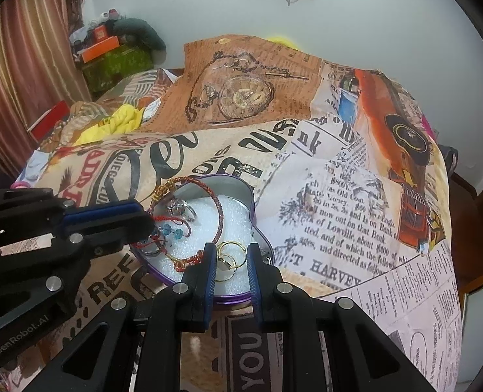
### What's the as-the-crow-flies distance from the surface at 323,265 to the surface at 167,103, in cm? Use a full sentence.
Measured point to point, the surface at 323,265 and the surface at 167,103 are 52.2 centimetres apart.

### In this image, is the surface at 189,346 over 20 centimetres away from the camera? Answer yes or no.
No.

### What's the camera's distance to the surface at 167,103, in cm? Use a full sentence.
The camera's distance to the surface at 167,103 comes out to 47.6 centimetres.

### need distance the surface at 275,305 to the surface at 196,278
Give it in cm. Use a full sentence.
The estimated distance from the surface at 196,278 to the surface at 275,305 is 3.9 centimetres.

